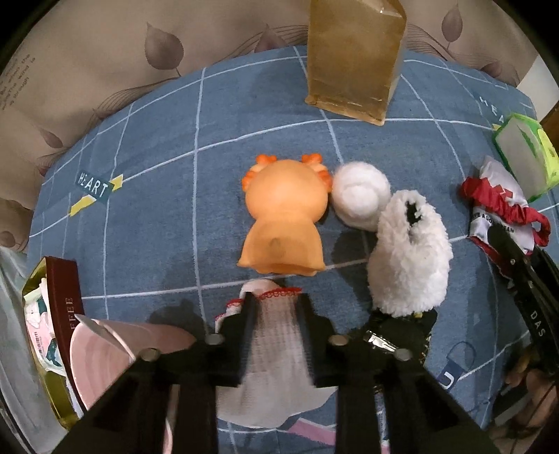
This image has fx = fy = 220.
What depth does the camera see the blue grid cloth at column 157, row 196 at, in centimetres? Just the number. 18.0
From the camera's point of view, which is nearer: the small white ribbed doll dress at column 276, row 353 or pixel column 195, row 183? small white ribbed doll dress at column 276, row 353
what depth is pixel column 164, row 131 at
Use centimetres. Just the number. 19.8
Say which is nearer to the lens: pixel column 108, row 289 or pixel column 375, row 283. pixel column 375, row 283
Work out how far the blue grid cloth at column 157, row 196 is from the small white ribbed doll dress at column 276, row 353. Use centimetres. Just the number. 17.1
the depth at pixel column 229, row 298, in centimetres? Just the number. 14.9
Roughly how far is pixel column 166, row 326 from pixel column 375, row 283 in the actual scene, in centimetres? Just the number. 15.1
